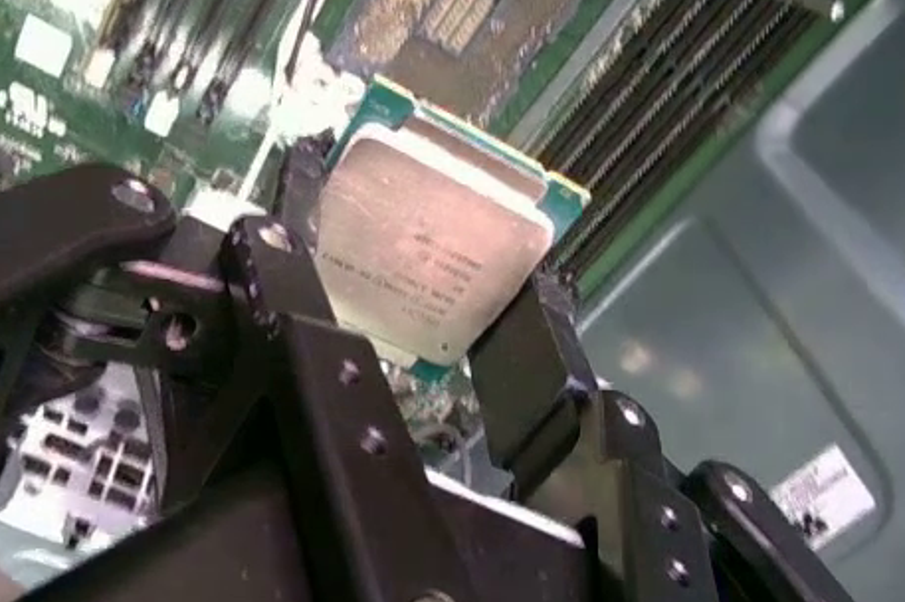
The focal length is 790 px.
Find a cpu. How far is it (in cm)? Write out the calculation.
Position in the image: (436, 236)
Edge pixels: (326, 181), (518, 291)
Apparent span = √((518 − 326)² + (291 − 181)²) = 221 px
Actual span ≈ 4.3 cm
Depth = focal length × actual span / apparent span = 790 × 4.3 / 221 = 15.4 cm
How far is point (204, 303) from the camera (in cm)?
10.9
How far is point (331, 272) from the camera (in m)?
0.15
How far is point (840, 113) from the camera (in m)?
0.21
